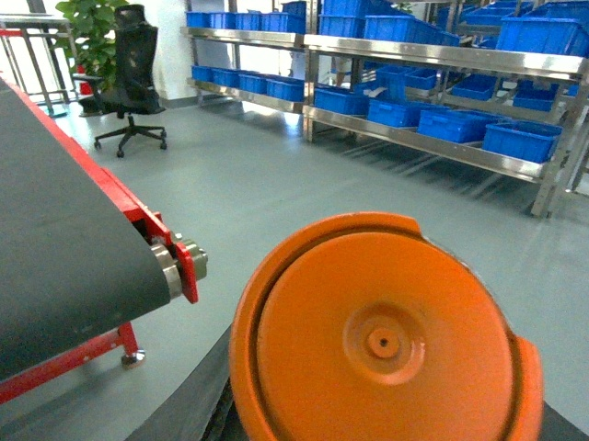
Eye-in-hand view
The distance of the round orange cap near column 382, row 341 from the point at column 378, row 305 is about 0.7cm.
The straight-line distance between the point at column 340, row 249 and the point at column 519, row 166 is 244.7cm.
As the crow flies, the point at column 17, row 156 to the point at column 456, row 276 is 98.2cm.
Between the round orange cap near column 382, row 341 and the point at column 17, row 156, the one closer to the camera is the round orange cap near column 382, row 341.
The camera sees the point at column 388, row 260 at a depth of 7.0cm.
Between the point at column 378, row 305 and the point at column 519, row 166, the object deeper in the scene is the point at column 519, row 166.
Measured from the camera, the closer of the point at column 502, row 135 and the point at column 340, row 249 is the point at column 340, row 249.
